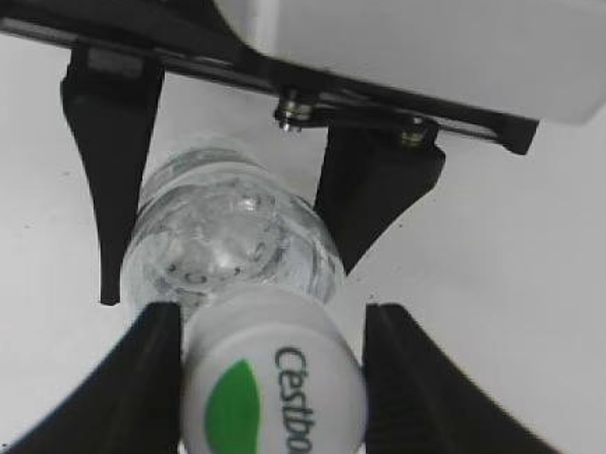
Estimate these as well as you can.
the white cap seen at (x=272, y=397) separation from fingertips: 0.017 meters
